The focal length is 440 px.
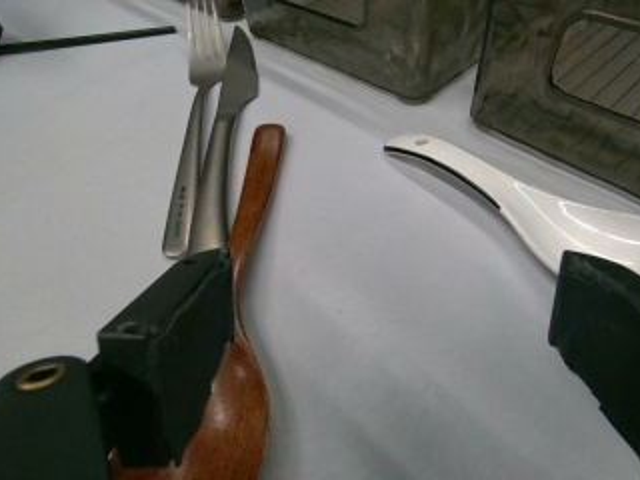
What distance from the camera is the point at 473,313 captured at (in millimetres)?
143

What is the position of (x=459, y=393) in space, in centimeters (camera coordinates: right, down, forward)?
(4.2, 4.6, 12.7)

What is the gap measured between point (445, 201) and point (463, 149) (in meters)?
0.035

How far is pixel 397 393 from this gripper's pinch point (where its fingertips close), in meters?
0.045

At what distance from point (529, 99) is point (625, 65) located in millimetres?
75

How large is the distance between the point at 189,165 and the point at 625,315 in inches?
7.38

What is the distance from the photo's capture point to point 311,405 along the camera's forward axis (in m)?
0.132

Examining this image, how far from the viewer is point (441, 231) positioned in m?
0.168

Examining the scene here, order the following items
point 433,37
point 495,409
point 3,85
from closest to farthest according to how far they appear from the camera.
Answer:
point 495,409 < point 433,37 < point 3,85

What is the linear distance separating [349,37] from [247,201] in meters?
0.112

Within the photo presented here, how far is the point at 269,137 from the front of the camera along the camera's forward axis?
0.690ft

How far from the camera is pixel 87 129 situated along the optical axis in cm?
25.0

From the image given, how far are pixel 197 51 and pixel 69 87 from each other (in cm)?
8.3

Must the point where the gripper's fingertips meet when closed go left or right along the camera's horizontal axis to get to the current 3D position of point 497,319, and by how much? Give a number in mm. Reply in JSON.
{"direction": "right", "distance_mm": 42}

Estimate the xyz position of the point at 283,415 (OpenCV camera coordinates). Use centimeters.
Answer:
(-1.1, 5.3, 13.2)

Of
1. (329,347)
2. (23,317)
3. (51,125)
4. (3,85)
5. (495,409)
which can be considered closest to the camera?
(495,409)

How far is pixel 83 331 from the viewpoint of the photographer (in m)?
0.161

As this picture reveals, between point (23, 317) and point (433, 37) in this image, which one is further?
point (433, 37)

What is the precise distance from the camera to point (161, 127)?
0.241m

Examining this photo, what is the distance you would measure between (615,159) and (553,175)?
2.4 centimetres

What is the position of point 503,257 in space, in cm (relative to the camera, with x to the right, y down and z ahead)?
(6.8, 0.6, 15.6)

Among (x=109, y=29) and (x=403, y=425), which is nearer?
(x=403, y=425)

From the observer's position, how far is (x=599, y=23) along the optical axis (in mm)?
139

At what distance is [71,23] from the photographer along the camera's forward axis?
354mm

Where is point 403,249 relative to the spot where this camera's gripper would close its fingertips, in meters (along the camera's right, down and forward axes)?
(0.015, -0.003, 0.054)

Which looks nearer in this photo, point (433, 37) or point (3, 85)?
point (433, 37)

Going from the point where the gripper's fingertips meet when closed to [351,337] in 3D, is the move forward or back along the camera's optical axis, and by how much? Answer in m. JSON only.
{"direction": "forward", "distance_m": 0.033}
